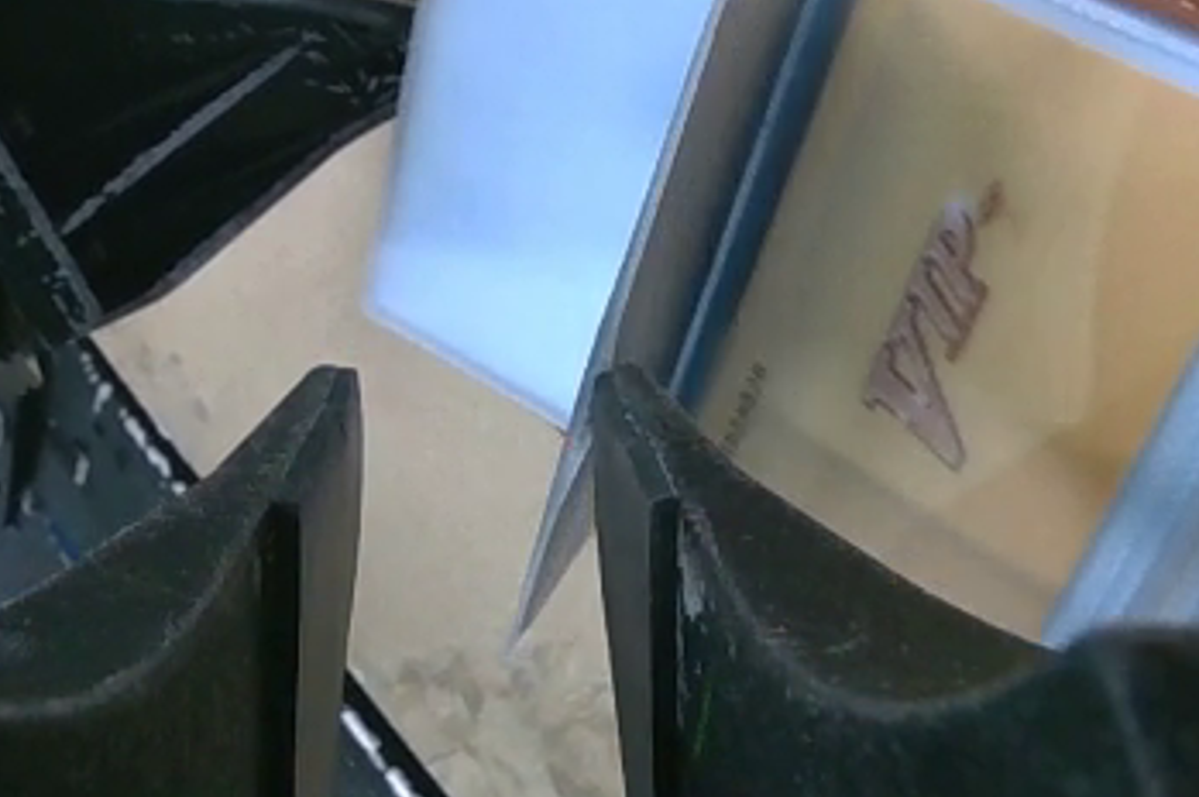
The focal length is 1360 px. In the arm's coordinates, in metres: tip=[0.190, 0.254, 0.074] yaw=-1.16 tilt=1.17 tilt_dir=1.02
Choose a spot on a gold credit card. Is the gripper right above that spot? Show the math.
Gold credit card: at (980, 283)
Going straight down, the gripper lands at: (774, 358)
Gap right in the picture ~ 0.030 m
Gap up in the picture ~ 0.011 m
Picture right, in the arm's axes = (cos(yaw), sin(yaw)) = (cos(-1.16), sin(-1.16)) = (0.399, -0.917)
Picture up, in the arm's axes = (-sin(yaw), cos(yaw)) = (0.917, 0.399)
Move = gap right * picture right + gap up * picture up = 0.030 * (0.399, -0.917) + 0.011 * (0.917, 0.399) = (0.022, -0.023) m
Target = tip + move = (0.190, 0.254) + (0.022, -0.023) = (0.212, 0.231) m
Length of the move = sqrt(0.022**2 + (-0.023)**2) = 0.032 m
Lined up (within 0.02 m)? 0.032 >= 0.02, so no
